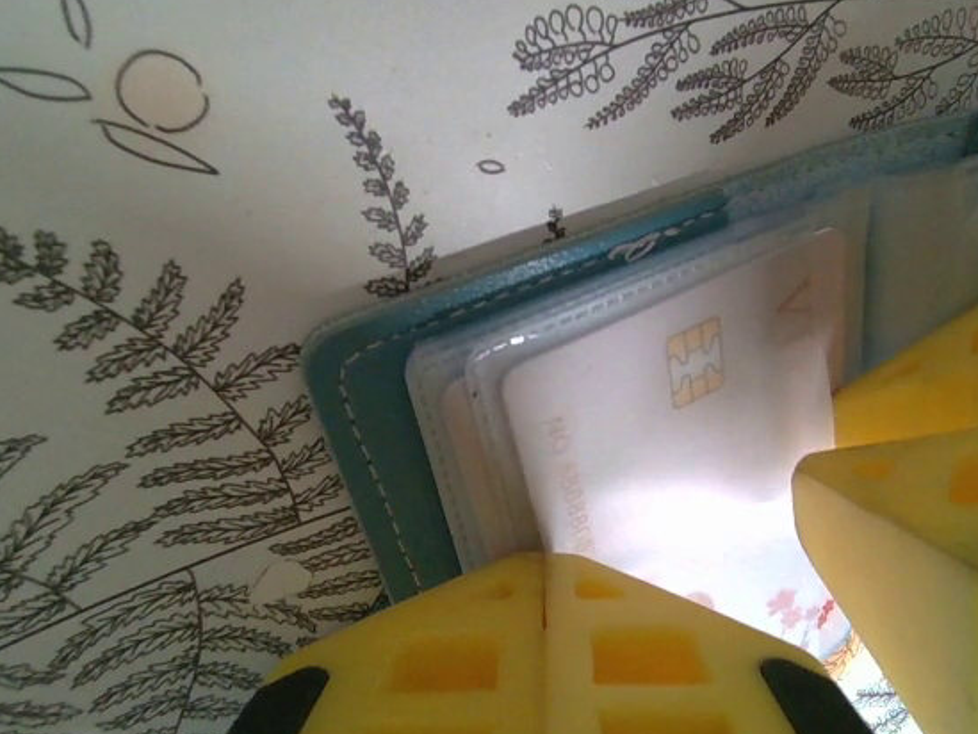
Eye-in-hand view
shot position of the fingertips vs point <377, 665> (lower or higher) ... higher
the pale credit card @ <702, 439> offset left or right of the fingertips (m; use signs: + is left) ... -0.022
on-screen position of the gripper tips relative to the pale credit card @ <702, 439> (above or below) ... below
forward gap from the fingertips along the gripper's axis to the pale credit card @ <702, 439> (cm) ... 1.1
